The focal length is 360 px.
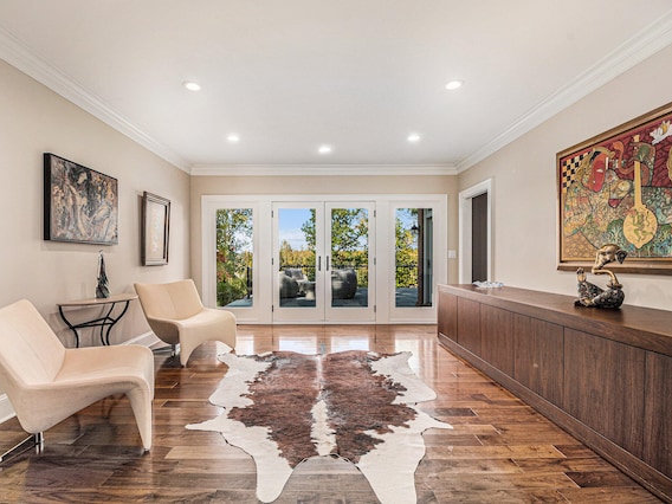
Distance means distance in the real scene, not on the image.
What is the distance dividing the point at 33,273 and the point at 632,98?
4.41 metres

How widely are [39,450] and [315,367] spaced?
2.15m

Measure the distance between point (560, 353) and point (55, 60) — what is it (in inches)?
158

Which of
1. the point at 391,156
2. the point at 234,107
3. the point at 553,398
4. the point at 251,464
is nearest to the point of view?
the point at 251,464

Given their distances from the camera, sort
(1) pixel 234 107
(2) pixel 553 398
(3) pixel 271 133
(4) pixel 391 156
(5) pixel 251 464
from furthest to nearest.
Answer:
(4) pixel 391 156, (3) pixel 271 133, (1) pixel 234 107, (2) pixel 553 398, (5) pixel 251 464

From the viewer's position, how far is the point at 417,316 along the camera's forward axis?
579 cm

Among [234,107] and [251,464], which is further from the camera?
[234,107]

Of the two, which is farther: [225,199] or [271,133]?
[225,199]

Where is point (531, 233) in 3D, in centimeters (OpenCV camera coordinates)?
(197, -19, 372)

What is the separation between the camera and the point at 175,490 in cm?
166

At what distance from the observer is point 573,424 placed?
222 centimetres

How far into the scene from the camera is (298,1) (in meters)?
1.99

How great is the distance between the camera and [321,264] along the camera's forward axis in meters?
5.69

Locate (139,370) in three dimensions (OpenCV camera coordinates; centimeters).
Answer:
(-120, 72, 213)

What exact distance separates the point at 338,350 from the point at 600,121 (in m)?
3.20

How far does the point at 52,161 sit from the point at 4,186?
16.9 inches

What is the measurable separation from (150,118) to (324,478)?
11.9 feet

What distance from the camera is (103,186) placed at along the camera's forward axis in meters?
3.30

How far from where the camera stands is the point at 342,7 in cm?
204

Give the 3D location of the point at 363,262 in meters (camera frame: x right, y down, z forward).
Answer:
(0.43, 0.16, 5.72)

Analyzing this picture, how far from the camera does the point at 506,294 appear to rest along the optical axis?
3402 mm

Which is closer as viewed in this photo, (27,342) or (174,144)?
(27,342)

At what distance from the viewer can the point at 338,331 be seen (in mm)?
5159
